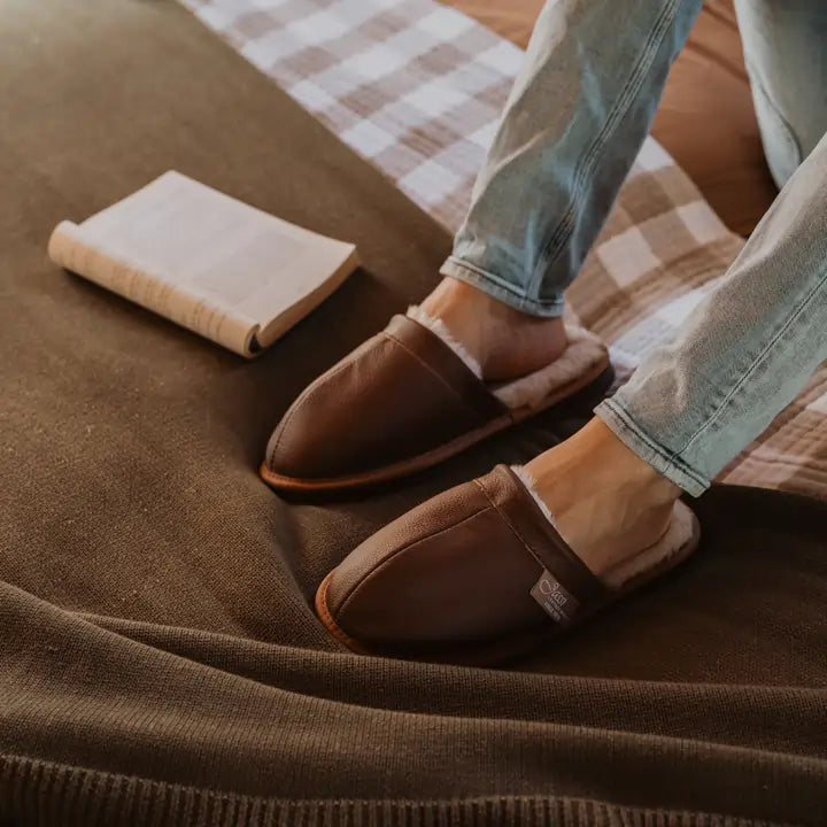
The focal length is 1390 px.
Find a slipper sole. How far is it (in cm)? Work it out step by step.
Position in the image: (517, 639)
Endpoints: (355, 652), (693, 553)
Apparent span = sqrt((693 - 355)^2 + (652 - 553)^2) = 352 px
Physical span ≈ 21.5 cm
Depth = focal length * physical span / apparent span = 1390 * 21.5 / 352 = 84.9 cm
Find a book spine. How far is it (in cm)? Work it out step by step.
Position in the image: (149, 291)
Endpoints: (51, 238), (253, 344)
Apparent span = sqrt((253 - 51)^2 + (344 - 238)^2) = 228 px
Physical span ≈ 17.3 cm
Depth = focal length * physical span / apparent span = 1390 * 17.3 / 228 = 105.5 cm
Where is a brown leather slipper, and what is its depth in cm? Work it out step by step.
Position in the image: (478, 576)
Endpoints: (316, 603), (698, 538)
Apparent span = sqrt((698 - 316)^2 + (603 - 538)^2) = 387 px
Physical span ≈ 23.7 cm
Depth = focal length * physical span / apparent span = 1390 * 23.7 / 387 = 85.1 cm
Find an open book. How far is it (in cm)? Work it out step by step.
Position in the image: (205, 262)
Endpoints: (53, 232), (335, 287)
Apparent span = sqrt((335 - 53)^2 + (287 - 232)^2) = 287 px
Physical span ≈ 22.4 cm
Depth = focal length * physical span / apparent span = 1390 * 22.4 / 287 = 108.5 cm
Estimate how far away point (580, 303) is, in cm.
113.4
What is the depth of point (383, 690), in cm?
78.0
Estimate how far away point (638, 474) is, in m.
0.85
